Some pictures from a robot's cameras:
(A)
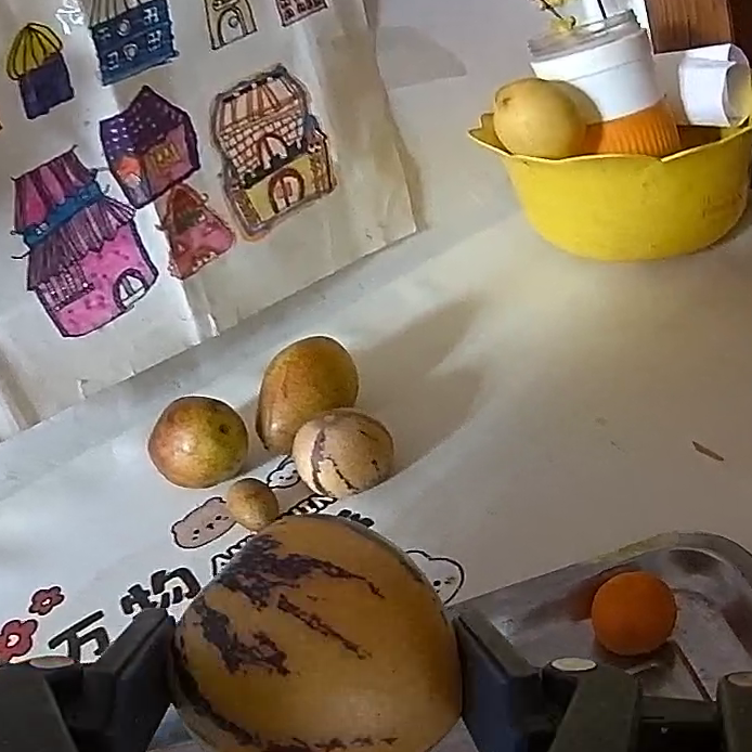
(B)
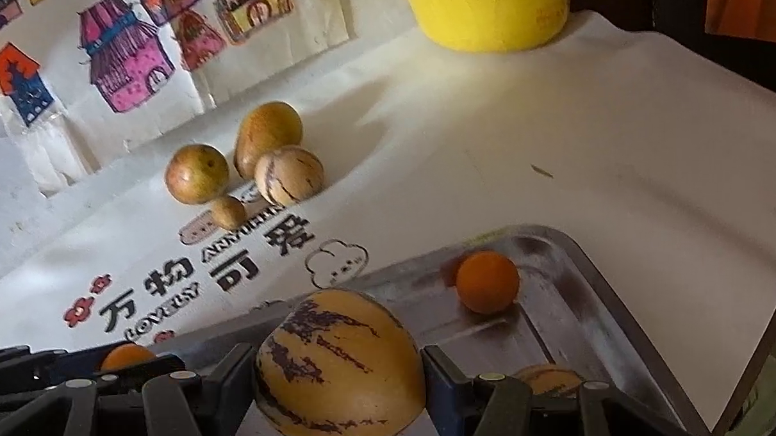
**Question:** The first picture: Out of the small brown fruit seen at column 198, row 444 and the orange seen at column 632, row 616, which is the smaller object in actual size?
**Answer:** orange

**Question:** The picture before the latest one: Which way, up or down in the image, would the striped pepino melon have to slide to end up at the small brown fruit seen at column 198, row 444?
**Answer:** up

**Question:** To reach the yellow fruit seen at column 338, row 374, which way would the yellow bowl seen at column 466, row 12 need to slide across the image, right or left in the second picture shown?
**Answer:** left

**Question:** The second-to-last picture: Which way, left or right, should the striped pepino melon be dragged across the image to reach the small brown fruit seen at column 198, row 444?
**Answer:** left

